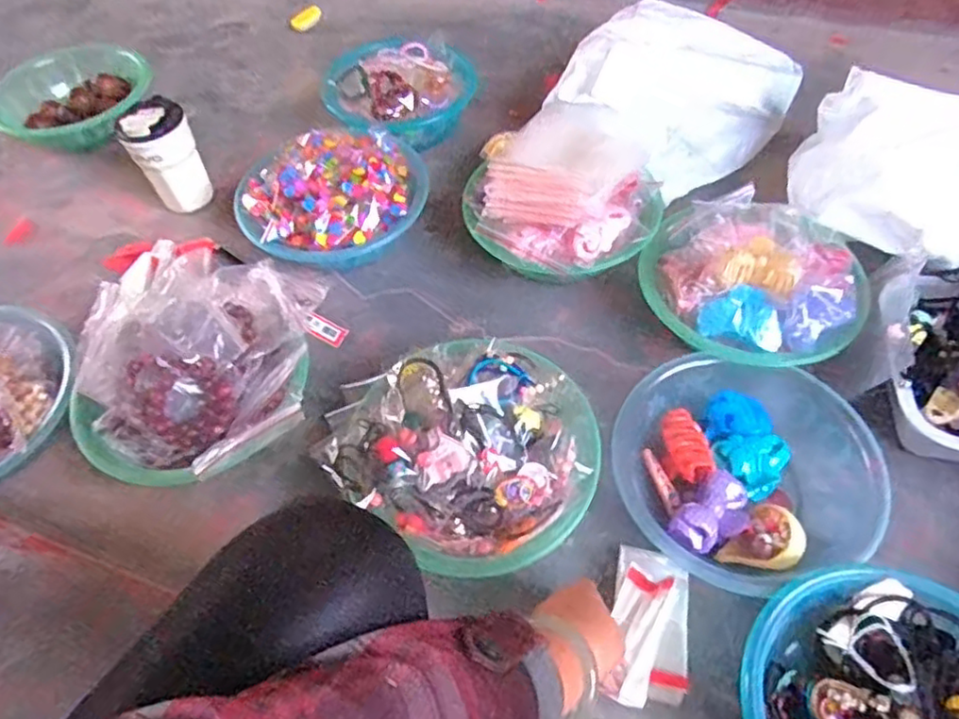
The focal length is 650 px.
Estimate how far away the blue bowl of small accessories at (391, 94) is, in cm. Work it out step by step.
Edge pixels: (333, 61), (464, 110)
Physical size: about 20.9 cm
Apparent size = sqrt((464 - 333)^2 + (110 - 61)^2) = 140 px
Distance from the camera = focal length * physical size / apparent size = 650 * 20.9 / 140 = 97.0 cm
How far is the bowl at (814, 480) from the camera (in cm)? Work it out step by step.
Edge pixels: (611, 472), (889, 472)
Physical size: about 27.3 cm
Apparent size = 889 - 611 = 278 px
Distance from the camera = focal length * physical size / apparent size = 650 * 27.3 / 278 = 63.8 cm
